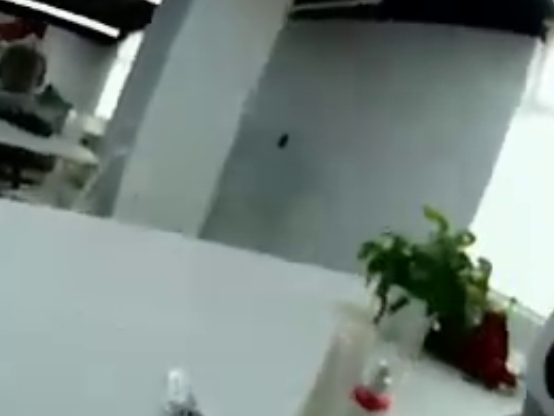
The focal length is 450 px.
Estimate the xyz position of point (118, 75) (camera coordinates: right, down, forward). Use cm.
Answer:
(-204.3, -180.8, 554.5)

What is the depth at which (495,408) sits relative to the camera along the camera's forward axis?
88.0 cm

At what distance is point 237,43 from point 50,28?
4.068 meters

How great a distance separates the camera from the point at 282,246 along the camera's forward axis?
3.530 m

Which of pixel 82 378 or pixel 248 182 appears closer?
pixel 82 378

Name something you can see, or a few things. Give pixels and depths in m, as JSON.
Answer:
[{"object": "potted plant", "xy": [431, 272], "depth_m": 1.065}]

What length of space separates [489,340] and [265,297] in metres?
0.612

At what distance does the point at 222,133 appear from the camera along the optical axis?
3260mm

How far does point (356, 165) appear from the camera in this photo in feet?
10.652

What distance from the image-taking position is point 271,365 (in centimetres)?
67.5

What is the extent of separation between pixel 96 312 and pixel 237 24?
2837mm

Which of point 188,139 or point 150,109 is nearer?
point 150,109

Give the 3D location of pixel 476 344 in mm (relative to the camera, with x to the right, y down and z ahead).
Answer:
(536, 343, 1081)

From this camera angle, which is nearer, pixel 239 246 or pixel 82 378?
pixel 82 378

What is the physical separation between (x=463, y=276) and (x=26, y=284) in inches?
38.40

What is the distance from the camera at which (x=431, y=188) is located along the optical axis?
2.811m

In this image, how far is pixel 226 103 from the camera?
3202mm

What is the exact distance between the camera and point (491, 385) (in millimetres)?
1024
